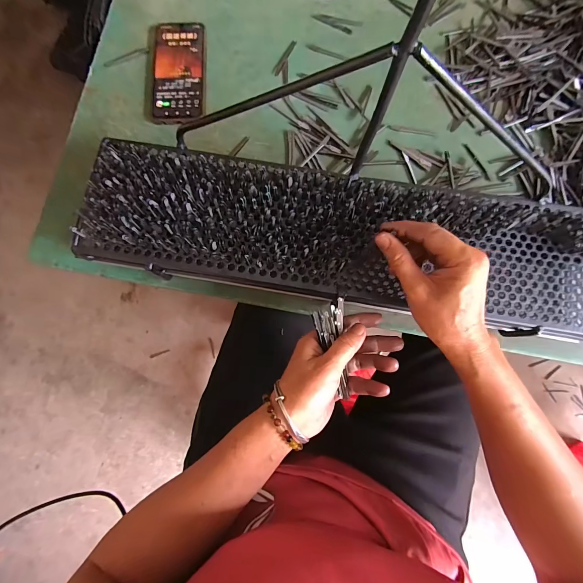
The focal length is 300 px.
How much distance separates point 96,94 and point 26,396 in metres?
1.020

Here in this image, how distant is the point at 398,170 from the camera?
426 millimetres

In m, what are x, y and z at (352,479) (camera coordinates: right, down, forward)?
(0.067, 0.206, 0.331)

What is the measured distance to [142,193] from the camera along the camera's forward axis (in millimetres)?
330

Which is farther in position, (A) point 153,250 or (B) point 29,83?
(B) point 29,83

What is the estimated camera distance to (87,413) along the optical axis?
39.42 inches

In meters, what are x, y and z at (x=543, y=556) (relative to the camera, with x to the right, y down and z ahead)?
(0.212, 0.223, 0.255)

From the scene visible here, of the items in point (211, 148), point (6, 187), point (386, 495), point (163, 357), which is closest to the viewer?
point (386, 495)

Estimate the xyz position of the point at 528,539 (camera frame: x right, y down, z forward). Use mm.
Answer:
(207, 217, 265)

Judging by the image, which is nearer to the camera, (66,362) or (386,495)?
(386,495)

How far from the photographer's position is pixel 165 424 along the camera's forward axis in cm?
95.9

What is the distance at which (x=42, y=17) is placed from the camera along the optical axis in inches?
49.72

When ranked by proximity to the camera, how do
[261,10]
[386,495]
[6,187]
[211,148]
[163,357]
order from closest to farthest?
[386,495] → [211,148] → [261,10] → [163,357] → [6,187]

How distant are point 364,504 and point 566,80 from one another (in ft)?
1.986

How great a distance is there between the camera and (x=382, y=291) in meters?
0.344

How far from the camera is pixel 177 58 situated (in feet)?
1.464

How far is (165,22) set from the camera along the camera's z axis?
1.511 feet

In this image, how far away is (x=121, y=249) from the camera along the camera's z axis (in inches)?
13.26

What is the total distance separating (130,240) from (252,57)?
351 mm

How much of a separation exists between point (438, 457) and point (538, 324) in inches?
8.15

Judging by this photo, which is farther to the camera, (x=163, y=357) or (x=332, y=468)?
(x=163, y=357)

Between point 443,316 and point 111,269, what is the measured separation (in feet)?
1.296

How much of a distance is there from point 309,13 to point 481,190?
0.376m
